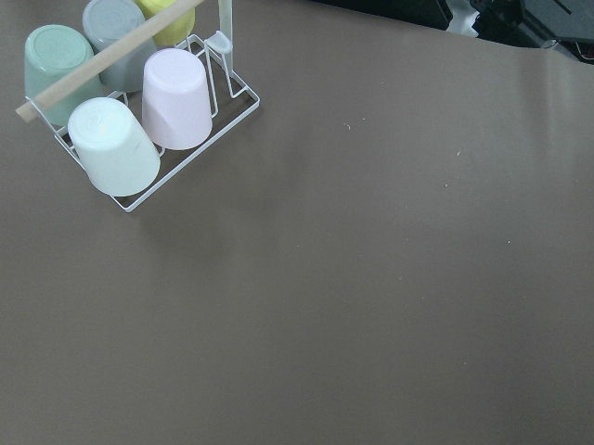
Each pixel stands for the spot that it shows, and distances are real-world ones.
Input: Distance, the point at 197,320 to the point at 250,301?
Output: 66 millimeters
Input: What's the as-the-crow-flies distance from the point at 242,163 to the point at 123,349?
Output: 270 millimeters
Input: Taking the point at 123,349 as the reference, how far behind it is the point at 538,304 in depth?
Output: 91 millimeters
Input: How much distance separates the camera from the point at 242,163?
Output: 573 millimeters
Input: I need the actual distance from the point at 538,304 to the point at 171,248, not the on-screen one.
Output: 495 millimeters
Input: Tell me how far into the scene the point at 250,301 sits, measured from the camera.
Output: 532 millimeters
Input: How far is the point at 171,248 from where the picture was taken?
Output: 533 millimeters
Input: Please report the distance between the lens and the point at 493,267.
Output: 592 millimeters
